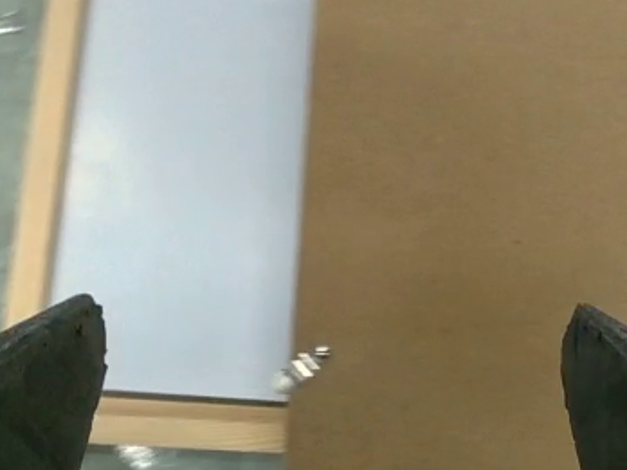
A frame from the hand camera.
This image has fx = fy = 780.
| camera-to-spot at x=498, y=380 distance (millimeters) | 261 |
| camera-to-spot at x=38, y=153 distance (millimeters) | 378 |
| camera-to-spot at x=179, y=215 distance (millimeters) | 397 |
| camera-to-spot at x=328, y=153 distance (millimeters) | 249 |
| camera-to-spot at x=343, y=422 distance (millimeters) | 260 |
